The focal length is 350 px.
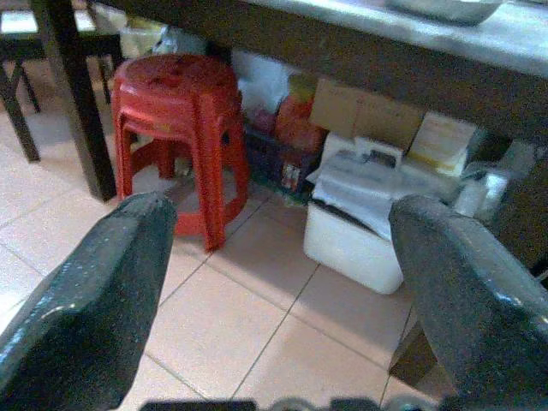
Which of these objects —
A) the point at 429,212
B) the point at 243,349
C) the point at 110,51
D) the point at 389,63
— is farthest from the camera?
the point at 110,51

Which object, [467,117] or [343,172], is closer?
[467,117]

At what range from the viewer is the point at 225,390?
0.744 metres

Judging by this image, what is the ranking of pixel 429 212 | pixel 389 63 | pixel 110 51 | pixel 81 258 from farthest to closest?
pixel 110 51 > pixel 389 63 > pixel 429 212 > pixel 81 258

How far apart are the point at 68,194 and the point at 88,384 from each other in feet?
4.144

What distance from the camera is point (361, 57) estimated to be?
435mm

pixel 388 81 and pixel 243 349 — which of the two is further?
pixel 243 349

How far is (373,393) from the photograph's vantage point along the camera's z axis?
766mm

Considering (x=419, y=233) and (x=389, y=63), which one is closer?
(x=419, y=233)

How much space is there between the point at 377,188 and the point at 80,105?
799 mm

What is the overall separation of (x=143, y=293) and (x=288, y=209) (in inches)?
43.57

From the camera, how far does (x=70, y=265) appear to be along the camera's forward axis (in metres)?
0.062

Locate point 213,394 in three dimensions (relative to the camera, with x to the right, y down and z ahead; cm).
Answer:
(-12.9, 41.5, 73.6)

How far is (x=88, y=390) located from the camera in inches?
2.38

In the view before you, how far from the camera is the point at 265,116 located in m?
1.189

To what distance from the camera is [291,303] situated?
36.06 inches

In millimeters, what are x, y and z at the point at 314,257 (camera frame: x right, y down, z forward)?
(120, 169, 1027)

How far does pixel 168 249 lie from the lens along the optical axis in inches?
3.79

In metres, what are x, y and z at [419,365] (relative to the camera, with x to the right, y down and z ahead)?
(0.307, 0.348, 0.727)

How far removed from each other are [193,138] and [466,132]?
680 mm

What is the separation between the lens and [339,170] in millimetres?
924

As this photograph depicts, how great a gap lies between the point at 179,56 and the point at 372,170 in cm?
60.4

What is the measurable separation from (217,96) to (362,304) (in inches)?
25.57
